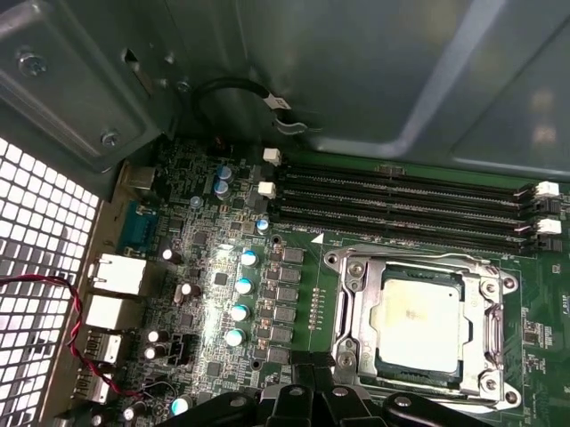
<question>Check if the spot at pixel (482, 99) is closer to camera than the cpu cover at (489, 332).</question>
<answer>Yes</answer>
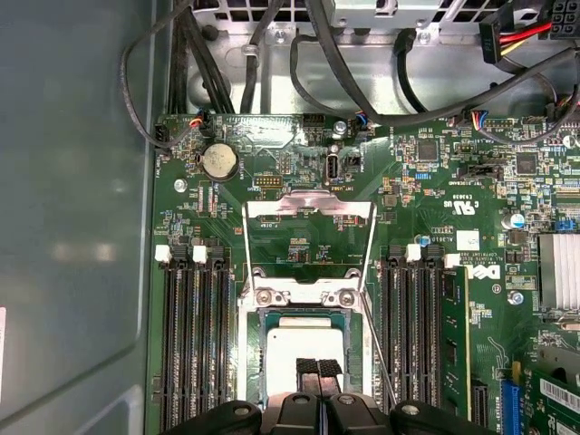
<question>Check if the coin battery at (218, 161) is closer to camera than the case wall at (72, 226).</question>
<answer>No</answer>
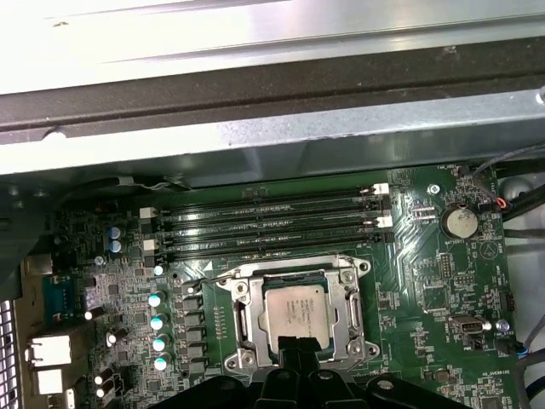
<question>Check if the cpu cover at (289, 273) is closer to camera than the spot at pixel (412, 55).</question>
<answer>No</answer>
